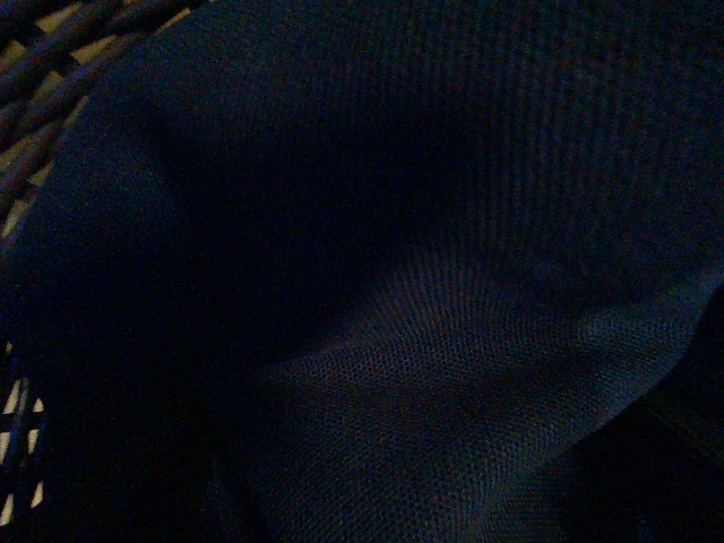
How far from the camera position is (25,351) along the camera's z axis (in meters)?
0.091

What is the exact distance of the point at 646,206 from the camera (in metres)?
0.065

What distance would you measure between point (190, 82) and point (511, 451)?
0.081m

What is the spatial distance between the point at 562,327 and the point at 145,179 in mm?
79

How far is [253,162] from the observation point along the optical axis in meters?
0.076

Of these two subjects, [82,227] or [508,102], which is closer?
[508,102]

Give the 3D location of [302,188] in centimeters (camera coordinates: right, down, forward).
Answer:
(-1.0, -1.5, 7.6)

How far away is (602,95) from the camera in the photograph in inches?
2.32

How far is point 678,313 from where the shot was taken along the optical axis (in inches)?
2.95

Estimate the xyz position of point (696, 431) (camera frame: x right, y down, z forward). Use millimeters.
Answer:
(56, 26, 75)

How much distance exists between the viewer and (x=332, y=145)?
0.071 metres

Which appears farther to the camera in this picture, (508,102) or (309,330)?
(309,330)

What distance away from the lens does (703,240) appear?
0.067m

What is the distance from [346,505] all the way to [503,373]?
34mm

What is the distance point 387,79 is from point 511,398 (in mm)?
55

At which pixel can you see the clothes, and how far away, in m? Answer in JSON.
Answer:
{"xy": [429, 339], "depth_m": 0.083}

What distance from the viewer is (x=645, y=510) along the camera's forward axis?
0.081 meters

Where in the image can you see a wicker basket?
(35, 51)
